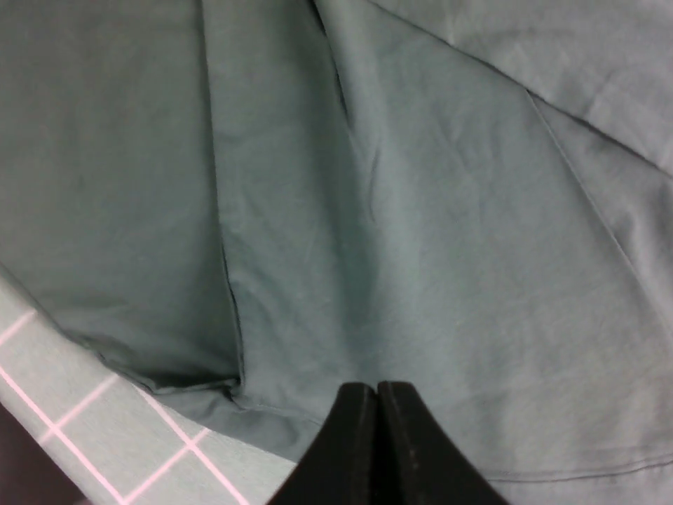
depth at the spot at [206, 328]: 30.2 cm
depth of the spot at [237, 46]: 31.3 cm
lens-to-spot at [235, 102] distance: 31.1 cm
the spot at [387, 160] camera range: 31.2 cm
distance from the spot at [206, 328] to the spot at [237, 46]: 13.7 cm
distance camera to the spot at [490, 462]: 30.9 cm
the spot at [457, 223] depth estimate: 31.3 cm
